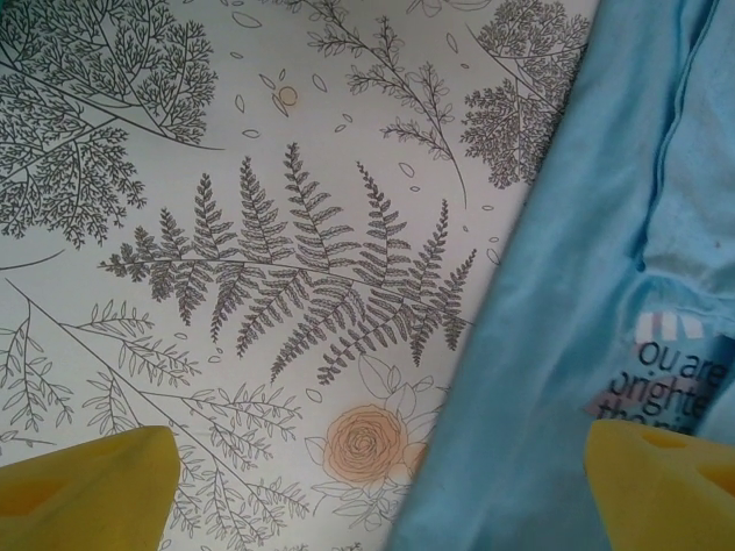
Estimate the camera's range to the surface at (5,157). Report lengths in centimetres. A rough figure will do. Answer: 17 cm.
Estimate the camera's range to the surface at (166,505). Report lengths in centimetres. A rough figure will do. Answer: 9 cm.
Estimate the camera's range to the surface at (288,193). Report lengths in centimetres. A rough figure will do. Answer: 19 cm.
Estimate the camera's range to the surface at (489,517). Report lengths in centimetres. A rough figure will do. Answer: 23 cm.
